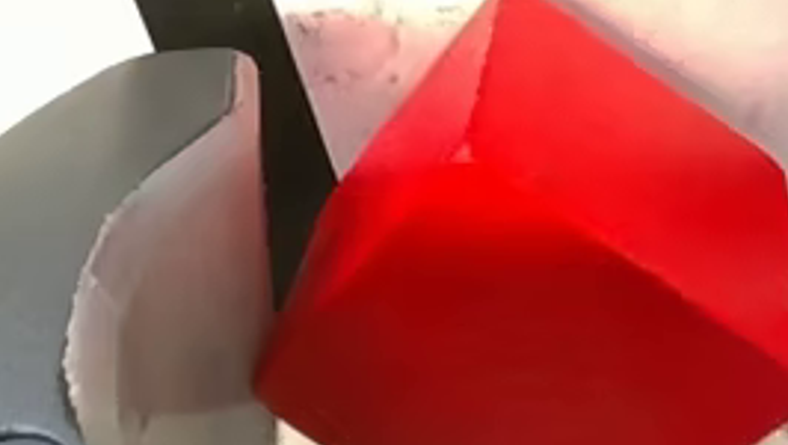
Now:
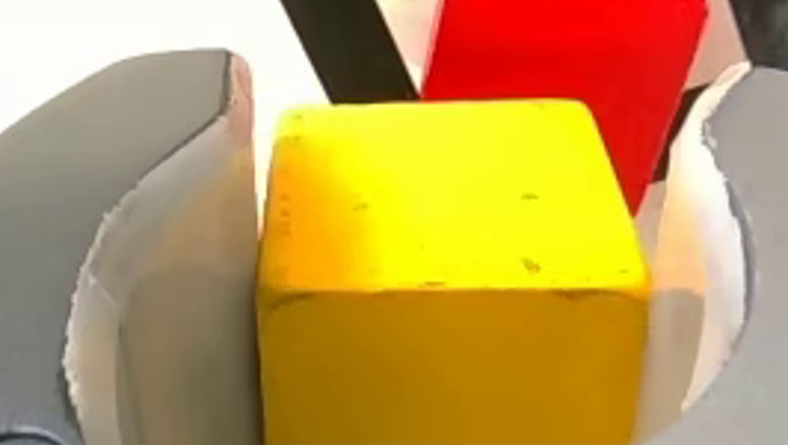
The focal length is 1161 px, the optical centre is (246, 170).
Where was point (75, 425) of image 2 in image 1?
on the gripper
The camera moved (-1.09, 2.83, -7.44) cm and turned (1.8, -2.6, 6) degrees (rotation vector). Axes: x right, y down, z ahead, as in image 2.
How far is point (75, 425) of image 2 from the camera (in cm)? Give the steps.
Same point in image 1: it moves with the camera, so can't triangulate
Estimated depth ≈ 7.4 cm
